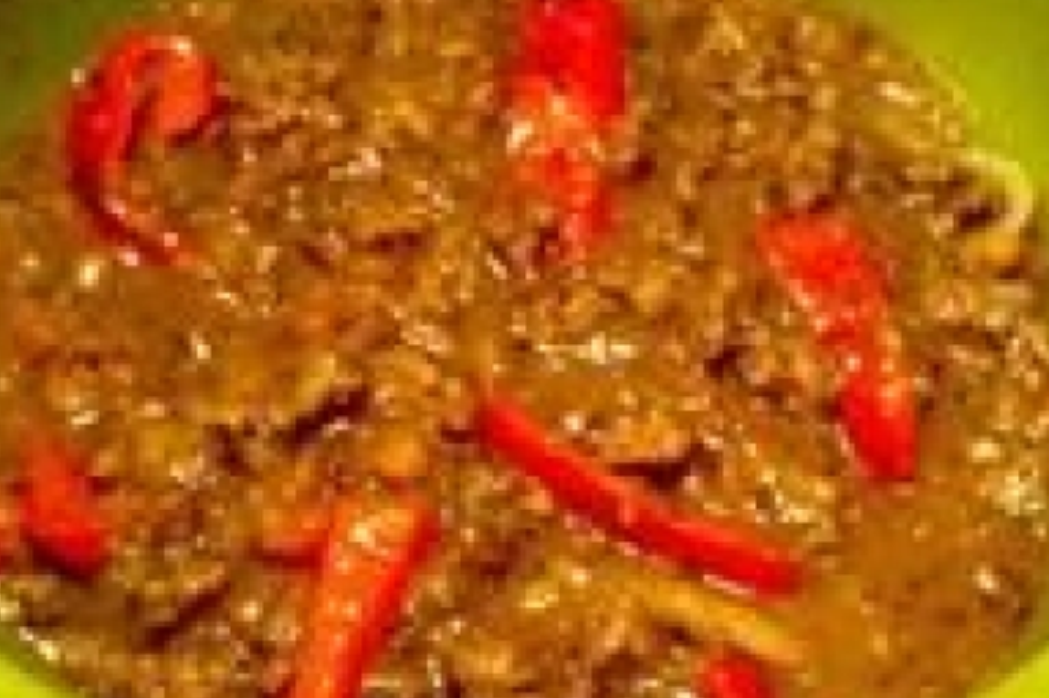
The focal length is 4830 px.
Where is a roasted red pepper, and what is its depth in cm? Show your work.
Position in the image: (631, 505)
Opposite edges: (475, 420), (792, 587)
Size in the image = √((792 - 475)² + (587 - 420)²) = 358 px
Physical size ≈ 6.2 cm
Distance = focal length · physical size / size in the image = 4830 · 6.2 / 358 = 83.6 cm
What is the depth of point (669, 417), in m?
0.843
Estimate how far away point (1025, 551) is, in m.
0.840
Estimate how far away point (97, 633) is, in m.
0.829
